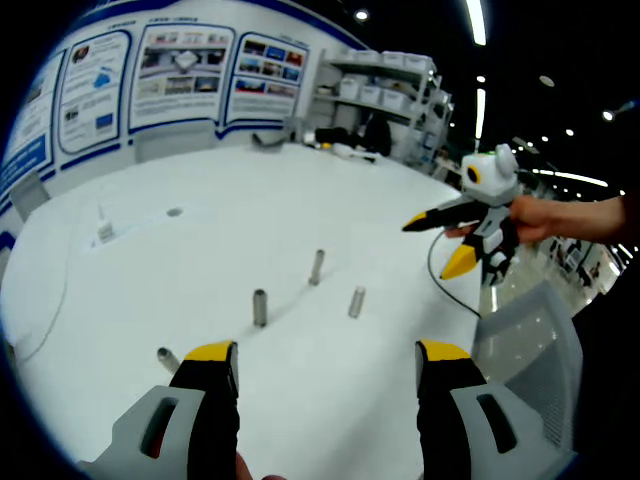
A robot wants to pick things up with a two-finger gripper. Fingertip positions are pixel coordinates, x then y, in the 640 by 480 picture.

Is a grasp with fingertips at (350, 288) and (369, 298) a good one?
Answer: Yes

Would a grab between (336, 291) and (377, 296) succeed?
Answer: Yes

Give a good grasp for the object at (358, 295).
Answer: [[347, 294], [368, 302]]

